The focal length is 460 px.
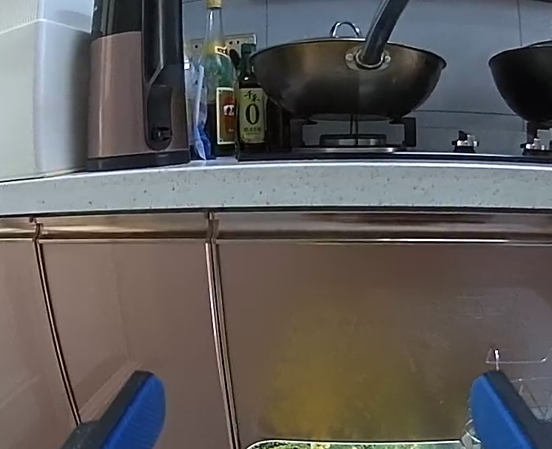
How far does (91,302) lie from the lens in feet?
1.849

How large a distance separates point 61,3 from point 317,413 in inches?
26.36

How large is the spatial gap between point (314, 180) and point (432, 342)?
229 millimetres

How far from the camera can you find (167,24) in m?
0.503

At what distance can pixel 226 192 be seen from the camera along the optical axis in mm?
491

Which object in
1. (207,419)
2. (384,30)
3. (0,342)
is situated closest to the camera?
(384,30)

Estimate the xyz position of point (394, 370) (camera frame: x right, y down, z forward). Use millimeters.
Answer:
(137, 171, 503)

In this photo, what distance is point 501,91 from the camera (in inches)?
27.93

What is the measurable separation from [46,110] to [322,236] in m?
0.398

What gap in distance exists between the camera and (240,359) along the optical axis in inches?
21.13

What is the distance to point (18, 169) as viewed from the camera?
0.547 metres

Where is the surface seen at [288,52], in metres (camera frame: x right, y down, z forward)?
(0.014, -0.251, 0.630)

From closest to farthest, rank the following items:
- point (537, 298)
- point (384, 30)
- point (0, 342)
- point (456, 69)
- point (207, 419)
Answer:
point (537, 298), point (384, 30), point (207, 419), point (0, 342), point (456, 69)

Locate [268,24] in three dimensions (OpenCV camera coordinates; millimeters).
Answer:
(-24, -474, 1008)

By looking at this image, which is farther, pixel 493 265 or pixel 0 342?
pixel 0 342

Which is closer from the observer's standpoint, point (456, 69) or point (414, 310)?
point (414, 310)

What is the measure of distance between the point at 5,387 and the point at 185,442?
13.39 inches

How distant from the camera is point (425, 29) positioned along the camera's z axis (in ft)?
3.087

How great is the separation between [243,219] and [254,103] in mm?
523

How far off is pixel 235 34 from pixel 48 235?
2.272 feet

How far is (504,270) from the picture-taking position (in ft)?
1.488

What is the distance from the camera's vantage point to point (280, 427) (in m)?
0.549

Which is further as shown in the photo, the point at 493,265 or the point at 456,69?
the point at 456,69
